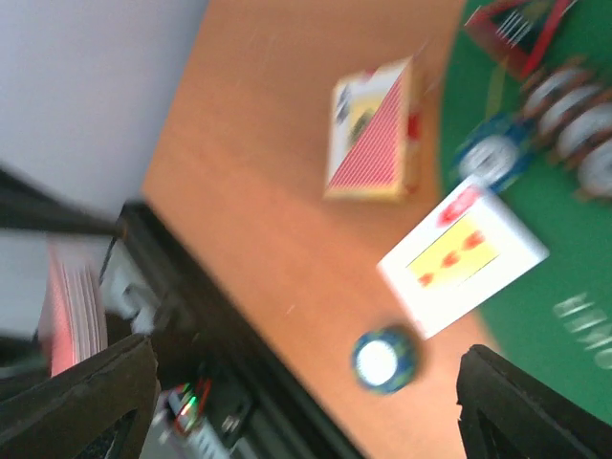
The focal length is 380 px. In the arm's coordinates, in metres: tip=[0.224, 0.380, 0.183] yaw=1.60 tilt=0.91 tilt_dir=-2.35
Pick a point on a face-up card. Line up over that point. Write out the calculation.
Face-up card: pixel (470, 248)
Where the gripper would land: (501, 321)
Gap right in the picture ≈ -0.013 m
Gap up in the picture ≈ 0.043 m
Picture right, in the arm's axes = (cos(yaw), sin(yaw)) = (cos(1.60), sin(1.60)) = (-0.029, 1.000)
Picture up, in the arm's axes = (-sin(yaw), cos(yaw)) = (-1.000, -0.029)
Move = gap right × picture right + gap up × picture up = -0.013 × (-0.029, 1.000) + 0.043 × (-1.000, -0.029) = (-0.043, -0.014) m
Target = tip + move = (0.224, 0.380) + (-0.043, -0.014) = (0.181, 0.366) m
Length of the move = √((-0.043)² + (-0.014)²) = 0.045 m
Lined up already (within 0.02 m)? 0.045 ≥ 0.02, so no
